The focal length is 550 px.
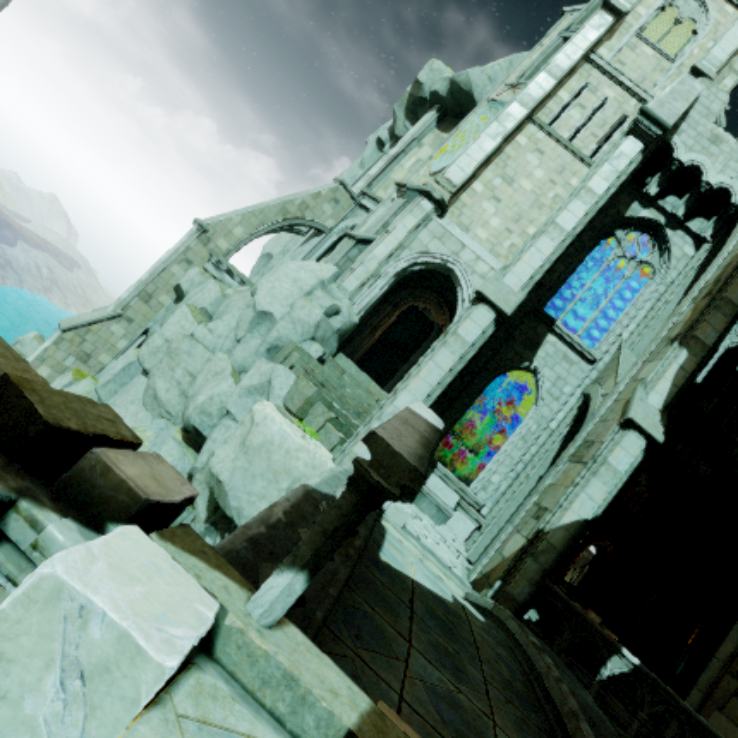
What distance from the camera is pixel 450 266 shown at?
18134mm

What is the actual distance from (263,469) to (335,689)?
8.79m

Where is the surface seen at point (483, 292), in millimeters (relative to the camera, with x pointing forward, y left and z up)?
(11849, -2537, 1712)

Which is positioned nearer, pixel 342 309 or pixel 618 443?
pixel 618 443

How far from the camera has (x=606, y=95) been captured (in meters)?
19.1

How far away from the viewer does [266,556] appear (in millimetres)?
3616

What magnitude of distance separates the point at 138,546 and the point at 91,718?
64cm

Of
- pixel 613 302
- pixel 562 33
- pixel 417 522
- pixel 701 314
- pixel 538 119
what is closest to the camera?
pixel 701 314

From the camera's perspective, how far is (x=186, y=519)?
50.7 ft

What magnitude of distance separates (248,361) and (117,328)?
911 centimetres

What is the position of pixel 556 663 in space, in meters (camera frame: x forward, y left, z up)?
(6.91, -2.36, -3.64)

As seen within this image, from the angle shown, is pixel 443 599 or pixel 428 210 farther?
pixel 428 210

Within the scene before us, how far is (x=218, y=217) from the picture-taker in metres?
23.7

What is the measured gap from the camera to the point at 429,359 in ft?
39.3

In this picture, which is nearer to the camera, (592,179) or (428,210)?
(592,179)

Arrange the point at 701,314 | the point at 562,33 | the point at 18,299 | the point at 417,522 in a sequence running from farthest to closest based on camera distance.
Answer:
1. the point at 18,299
2. the point at 562,33
3. the point at 417,522
4. the point at 701,314

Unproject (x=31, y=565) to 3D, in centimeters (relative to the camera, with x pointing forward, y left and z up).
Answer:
(255, 141, -82)

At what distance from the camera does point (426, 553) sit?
37.6ft

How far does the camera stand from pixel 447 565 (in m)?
12.1

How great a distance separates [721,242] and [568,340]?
638 centimetres

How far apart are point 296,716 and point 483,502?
15327mm

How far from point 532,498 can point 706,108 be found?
14888 millimetres

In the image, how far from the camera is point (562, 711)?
5.60 metres
